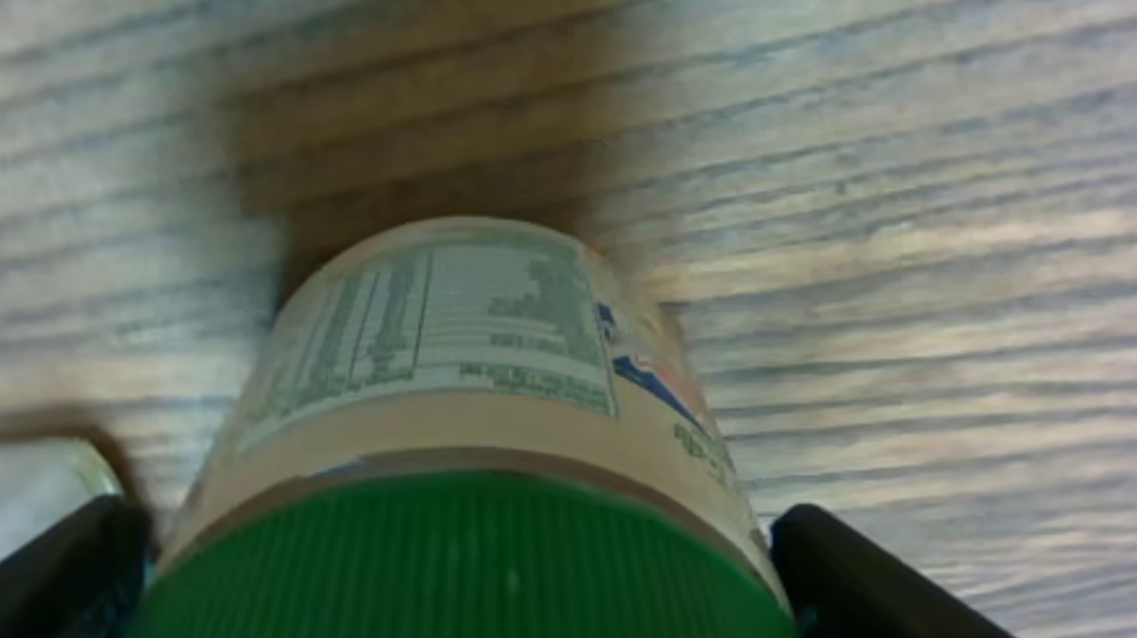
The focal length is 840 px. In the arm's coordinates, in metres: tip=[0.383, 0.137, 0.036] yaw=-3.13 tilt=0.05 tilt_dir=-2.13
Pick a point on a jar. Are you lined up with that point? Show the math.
Jar: at (435, 357)
Where the gripper would land: (474, 355)
Offset right in the picture ≈ -0.004 m
Offset up in the picture ≈ 0.026 m
Picture right, in the arm's axes = (cos(yaw), sin(yaw)) = (cos(-3.13), sin(-3.13)) = (-1.000, -0.012)
Picture up, in the arm's axes = (-sin(yaw), cos(yaw)) = (0.012, -1.000)
Move = offset right * picture right + offset up * picture up = -0.004 * (-1.000, -0.012) + 0.026 * (0.012, -1.000) = (0.004, -0.026) m
Target = tip + move = (0.383, 0.137) + (0.004, -0.026) = (0.387, 0.111) m
Distance to move = sqrt(0.004^2 + (-0.026)^2) = 0.026 m
Lined up (within 0.02 m)? 0.026 >= 0.02, so no
